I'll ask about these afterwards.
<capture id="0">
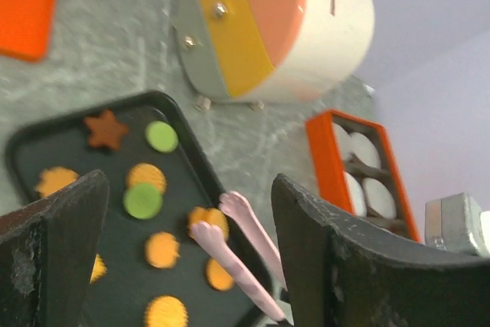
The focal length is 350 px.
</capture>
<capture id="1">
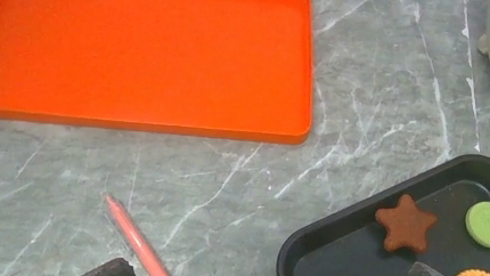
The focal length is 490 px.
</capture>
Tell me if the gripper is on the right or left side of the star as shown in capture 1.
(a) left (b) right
(a) left
